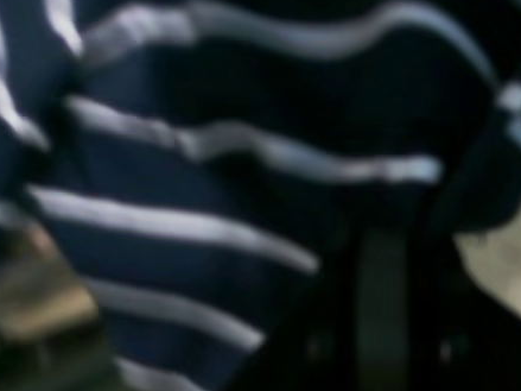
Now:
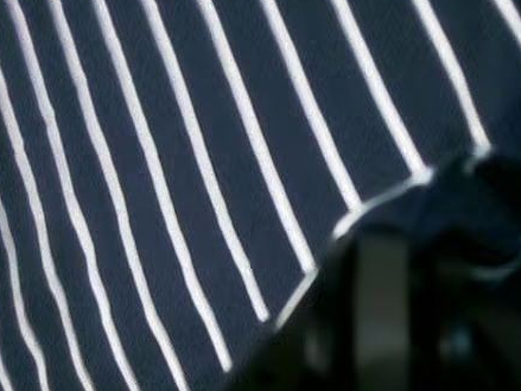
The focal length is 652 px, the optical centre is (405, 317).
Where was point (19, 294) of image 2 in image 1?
out of view
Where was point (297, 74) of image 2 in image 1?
out of view
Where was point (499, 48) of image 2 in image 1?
out of view
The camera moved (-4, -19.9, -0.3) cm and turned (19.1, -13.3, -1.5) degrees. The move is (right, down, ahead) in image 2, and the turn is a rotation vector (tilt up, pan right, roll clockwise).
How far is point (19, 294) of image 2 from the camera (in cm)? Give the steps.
Same point in image 1: out of view, so can't triangulate
Depth by eye ≈ 32.0 cm
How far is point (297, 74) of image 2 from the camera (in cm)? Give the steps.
Same point in image 1: out of view, so can't triangulate
Depth by eye ≈ 24.4 cm
